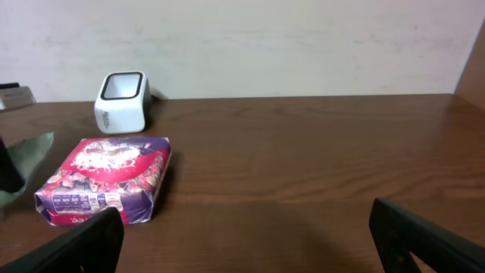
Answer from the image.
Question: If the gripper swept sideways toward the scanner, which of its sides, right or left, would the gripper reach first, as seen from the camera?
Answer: right

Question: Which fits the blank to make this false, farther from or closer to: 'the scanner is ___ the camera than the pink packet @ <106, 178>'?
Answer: closer to

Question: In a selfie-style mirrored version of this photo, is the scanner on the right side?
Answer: yes

